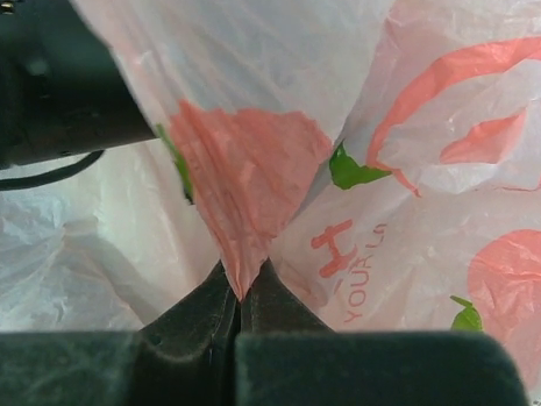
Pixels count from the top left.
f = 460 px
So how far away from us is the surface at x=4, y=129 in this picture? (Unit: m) 0.130 metres.
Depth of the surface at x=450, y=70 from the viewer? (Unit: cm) 22.5 centimetres.
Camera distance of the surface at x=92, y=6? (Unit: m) 0.132 metres.
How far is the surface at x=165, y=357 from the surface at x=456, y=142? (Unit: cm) 21.2 centimetres.
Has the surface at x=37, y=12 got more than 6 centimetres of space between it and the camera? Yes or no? Yes.
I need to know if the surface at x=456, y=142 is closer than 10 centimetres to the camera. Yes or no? No.
